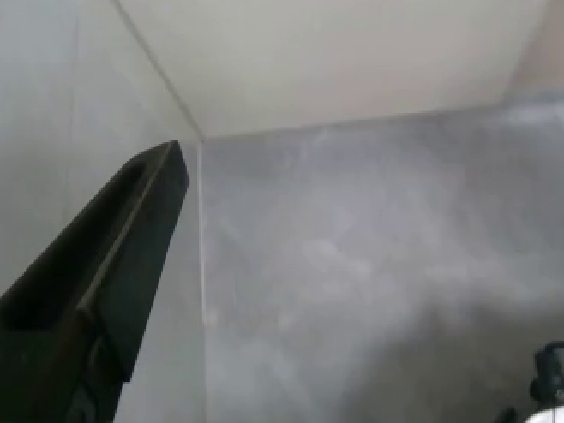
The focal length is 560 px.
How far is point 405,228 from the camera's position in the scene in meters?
0.776

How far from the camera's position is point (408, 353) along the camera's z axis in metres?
0.731

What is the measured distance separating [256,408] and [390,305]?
21.5 centimetres

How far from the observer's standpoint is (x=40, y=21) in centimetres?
41.0

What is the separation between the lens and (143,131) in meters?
0.592

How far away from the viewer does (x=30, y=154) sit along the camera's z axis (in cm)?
39.1

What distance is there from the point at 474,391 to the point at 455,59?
0.418 m

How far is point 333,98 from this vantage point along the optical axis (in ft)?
2.193

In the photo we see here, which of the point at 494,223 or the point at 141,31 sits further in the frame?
the point at 494,223

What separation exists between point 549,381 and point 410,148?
396mm

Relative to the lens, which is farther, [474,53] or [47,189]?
[474,53]

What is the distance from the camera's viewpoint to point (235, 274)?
785mm

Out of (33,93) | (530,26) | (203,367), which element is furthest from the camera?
(203,367)

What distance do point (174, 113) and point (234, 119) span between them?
75 millimetres

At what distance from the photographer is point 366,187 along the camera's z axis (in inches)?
31.48

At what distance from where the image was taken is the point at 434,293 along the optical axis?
0.747 meters

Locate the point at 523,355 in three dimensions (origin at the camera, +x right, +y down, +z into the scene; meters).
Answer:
(0.315, 0.188, 0.710)

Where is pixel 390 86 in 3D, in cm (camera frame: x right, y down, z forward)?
(12.8, -14.8, 65.1)

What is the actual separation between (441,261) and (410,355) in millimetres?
133

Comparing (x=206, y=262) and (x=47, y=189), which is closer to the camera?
(x=47, y=189)

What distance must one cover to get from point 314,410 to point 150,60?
464mm

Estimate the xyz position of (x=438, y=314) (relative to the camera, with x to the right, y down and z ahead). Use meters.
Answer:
(0.208, 0.137, 0.739)

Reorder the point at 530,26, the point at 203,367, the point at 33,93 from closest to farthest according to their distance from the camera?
the point at 33,93 < the point at 530,26 < the point at 203,367
